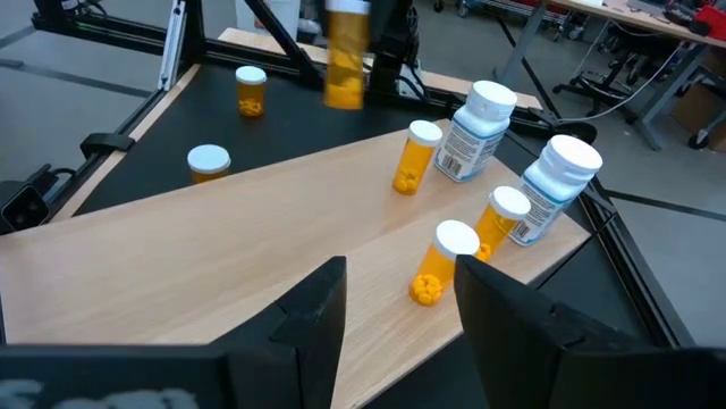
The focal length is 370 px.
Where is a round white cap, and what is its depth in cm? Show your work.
Position in the image: (208, 158)
Endpoints: (187, 159), (229, 159)
Apparent size = 229 − 187 = 42 px
Physical size ≈ 4.5 cm
Distance from the camera = focal length × physical size / apparent size = 370 × 4.5 / 42 = 39.6 cm
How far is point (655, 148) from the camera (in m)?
2.73
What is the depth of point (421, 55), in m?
3.05
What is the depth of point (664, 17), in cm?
238.4
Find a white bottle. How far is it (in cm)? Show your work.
Position in the image: (556, 177)
Endpoints: (510, 236), (583, 142)
Apparent size = √((583 − 510)² + (236 − 142)²) = 119 px
Physical size ≈ 8.9 cm
Distance from the camera = focal length × physical size / apparent size = 370 × 8.9 / 119 = 27.7 cm
